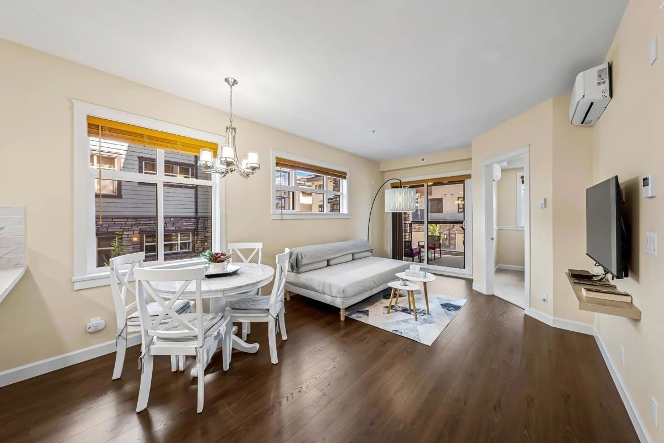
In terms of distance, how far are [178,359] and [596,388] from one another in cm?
330

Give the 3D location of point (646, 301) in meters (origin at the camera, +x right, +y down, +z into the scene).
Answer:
(1.85, 0.47, 1.45)

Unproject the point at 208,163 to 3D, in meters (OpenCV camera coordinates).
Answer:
(-1.12, -0.53, 2.23)

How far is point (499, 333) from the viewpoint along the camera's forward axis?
2.70 meters

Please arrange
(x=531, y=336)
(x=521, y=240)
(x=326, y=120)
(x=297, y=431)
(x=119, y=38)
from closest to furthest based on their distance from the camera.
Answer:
(x=297, y=431) < (x=119, y=38) < (x=531, y=336) < (x=326, y=120) < (x=521, y=240)

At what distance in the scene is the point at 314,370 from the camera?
209cm

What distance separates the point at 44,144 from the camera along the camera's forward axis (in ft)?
6.84

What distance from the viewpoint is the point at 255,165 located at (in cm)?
245

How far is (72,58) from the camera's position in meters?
2.15

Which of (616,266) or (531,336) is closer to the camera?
(616,266)

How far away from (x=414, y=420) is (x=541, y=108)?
3.57m

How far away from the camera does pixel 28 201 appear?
2.01 meters

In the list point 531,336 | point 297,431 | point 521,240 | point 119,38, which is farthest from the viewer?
point 521,240

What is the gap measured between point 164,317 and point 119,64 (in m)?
2.29

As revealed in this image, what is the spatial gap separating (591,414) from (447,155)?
440 centimetres

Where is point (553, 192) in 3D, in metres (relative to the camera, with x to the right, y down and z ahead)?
(2.53, -0.33, 2.81)

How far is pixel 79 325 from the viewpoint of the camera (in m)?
2.22

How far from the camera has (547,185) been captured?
288 centimetres

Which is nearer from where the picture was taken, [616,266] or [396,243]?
[616,266]

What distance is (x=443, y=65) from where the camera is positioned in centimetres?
224

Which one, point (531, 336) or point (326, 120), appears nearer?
point (531, 336)

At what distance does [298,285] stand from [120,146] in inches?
104

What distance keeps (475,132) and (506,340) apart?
3077 mm
